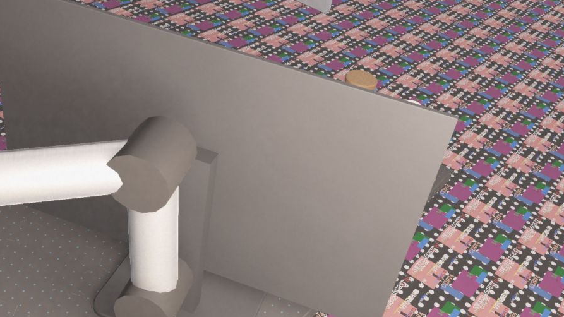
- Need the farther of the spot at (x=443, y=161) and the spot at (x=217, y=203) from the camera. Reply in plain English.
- The more distant is the spot at (x=443, y=161).
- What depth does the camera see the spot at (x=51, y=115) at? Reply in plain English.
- Maybe 84.2 centimetres.
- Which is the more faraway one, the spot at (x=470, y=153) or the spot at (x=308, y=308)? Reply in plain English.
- It would be the spot at (x=470, y=153).
